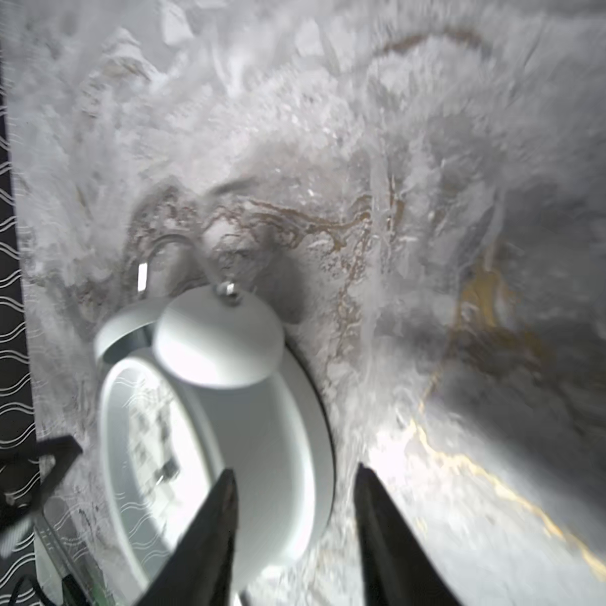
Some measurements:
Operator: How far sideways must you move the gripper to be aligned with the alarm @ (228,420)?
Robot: left by 0.027 meters
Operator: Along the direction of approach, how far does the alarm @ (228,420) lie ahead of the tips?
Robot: roughly 0.030 meters
